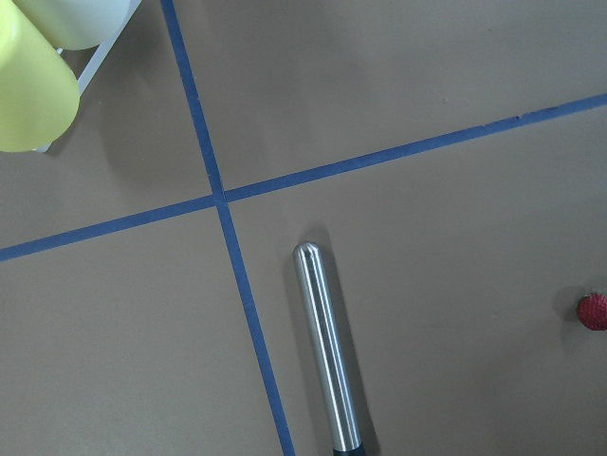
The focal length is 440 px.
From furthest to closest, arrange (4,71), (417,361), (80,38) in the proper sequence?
(417,361)
(80,38)
(4,71)

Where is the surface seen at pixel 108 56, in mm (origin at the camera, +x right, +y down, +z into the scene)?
(-158, -141, 357)

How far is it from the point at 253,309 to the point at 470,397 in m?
0.205

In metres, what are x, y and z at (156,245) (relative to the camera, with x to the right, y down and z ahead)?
(-0.122, 0.012, 0.366)

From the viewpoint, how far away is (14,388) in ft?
1.195

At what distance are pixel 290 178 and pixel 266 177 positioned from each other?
0.021m

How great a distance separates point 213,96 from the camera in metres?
0.363

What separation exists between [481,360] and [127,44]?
39.9 centimetres

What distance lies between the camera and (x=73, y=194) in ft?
1.181

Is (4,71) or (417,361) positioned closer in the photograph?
(4,71)

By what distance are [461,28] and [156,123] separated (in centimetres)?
26.7

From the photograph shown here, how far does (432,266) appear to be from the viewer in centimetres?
37.9

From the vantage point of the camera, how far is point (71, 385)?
1.203 ft

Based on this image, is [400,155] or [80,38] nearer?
[80,38]

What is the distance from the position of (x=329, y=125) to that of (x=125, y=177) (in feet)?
0.568

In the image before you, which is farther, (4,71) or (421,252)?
(421,252)

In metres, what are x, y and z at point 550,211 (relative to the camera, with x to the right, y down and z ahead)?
(0.214, -0.017, 0.383)

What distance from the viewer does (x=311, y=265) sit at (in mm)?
356

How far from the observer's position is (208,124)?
36.3cm

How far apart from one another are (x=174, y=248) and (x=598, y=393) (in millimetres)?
395

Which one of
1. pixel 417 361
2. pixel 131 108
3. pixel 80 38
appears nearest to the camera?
pixel 80 38

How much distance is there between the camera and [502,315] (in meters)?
0.385

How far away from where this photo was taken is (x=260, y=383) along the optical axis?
0.375m
